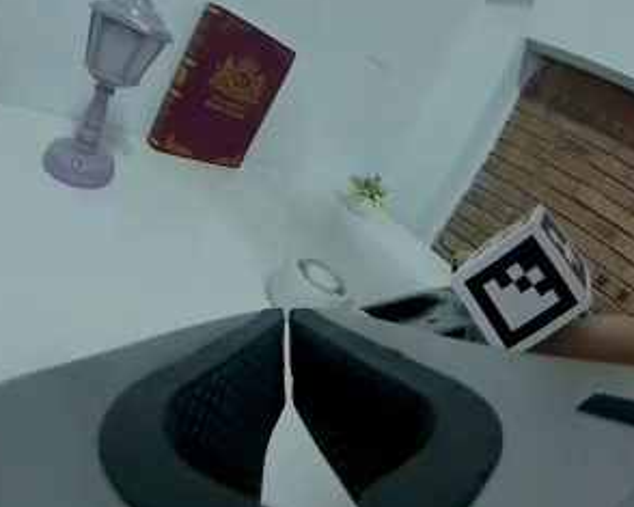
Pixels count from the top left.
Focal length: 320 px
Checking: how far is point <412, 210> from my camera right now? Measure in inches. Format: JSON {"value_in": 38.1}
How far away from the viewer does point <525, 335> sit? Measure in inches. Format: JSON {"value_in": 7.7}
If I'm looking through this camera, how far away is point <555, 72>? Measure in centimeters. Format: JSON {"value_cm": 83.9}
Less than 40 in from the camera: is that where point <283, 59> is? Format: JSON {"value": true}
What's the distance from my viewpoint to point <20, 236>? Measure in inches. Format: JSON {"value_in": 7.3}
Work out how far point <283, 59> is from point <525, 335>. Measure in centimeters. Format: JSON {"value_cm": 46.2}
